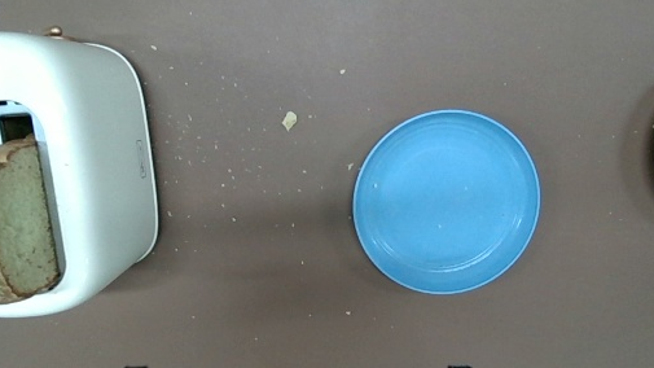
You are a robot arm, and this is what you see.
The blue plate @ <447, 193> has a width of 198 millimeters.
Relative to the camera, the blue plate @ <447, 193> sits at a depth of 546 millimeters.
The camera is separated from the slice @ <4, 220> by 330 millimeters.
